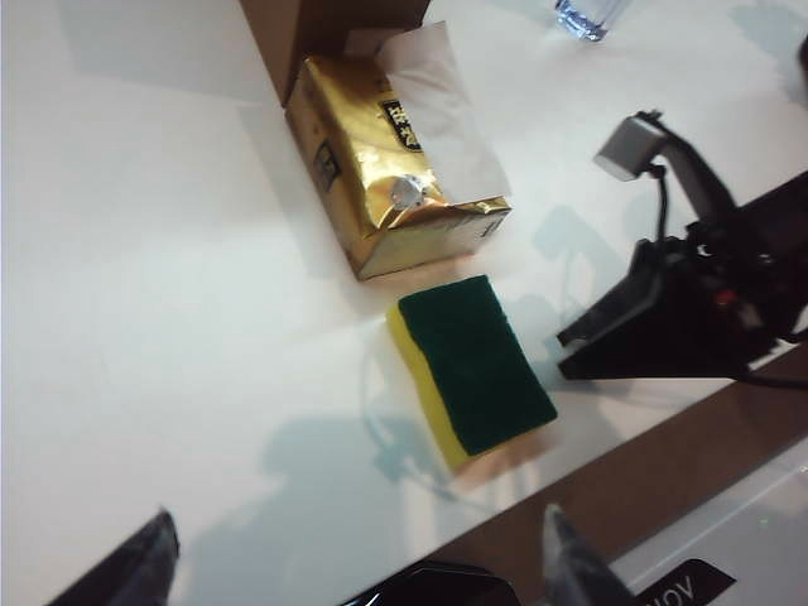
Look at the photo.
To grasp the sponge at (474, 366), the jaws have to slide right.
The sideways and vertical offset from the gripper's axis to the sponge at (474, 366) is 2 in right and 5 in down.
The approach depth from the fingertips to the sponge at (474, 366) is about 9 in.
